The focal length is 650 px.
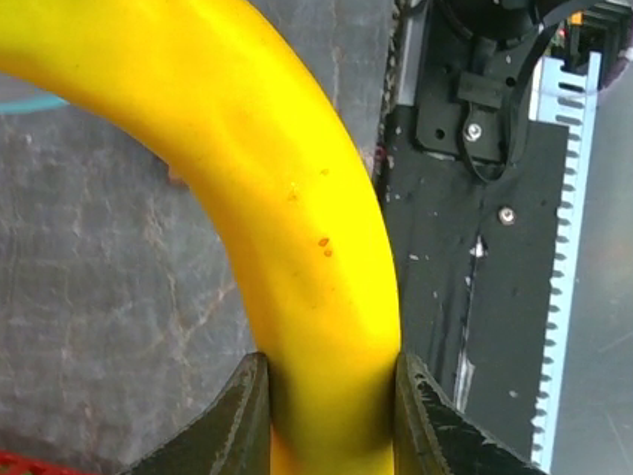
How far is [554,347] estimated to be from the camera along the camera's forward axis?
1.293 ft

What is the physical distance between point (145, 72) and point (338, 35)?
30.2cm

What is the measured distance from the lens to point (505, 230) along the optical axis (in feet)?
1.292

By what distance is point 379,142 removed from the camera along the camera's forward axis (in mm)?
393

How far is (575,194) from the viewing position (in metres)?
0.405

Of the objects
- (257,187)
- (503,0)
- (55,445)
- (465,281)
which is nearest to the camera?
(257,187)

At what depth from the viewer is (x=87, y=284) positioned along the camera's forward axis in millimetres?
361

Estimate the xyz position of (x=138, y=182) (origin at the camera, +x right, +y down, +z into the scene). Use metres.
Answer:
(-0.100, -0.030, 0.370)

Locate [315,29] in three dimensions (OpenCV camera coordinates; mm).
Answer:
(0, -123, 392)

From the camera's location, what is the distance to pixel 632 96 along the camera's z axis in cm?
41.7

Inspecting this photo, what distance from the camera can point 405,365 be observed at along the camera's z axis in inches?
5.05

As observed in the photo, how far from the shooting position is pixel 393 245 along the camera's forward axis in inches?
15.19

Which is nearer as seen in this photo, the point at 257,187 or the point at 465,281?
the point at 257,187

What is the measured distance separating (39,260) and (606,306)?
34.1cm

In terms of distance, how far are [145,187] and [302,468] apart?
0.264 metres

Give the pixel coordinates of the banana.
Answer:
(275,185)

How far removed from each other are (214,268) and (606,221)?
0.814ft

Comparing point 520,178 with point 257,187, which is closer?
point 257,187
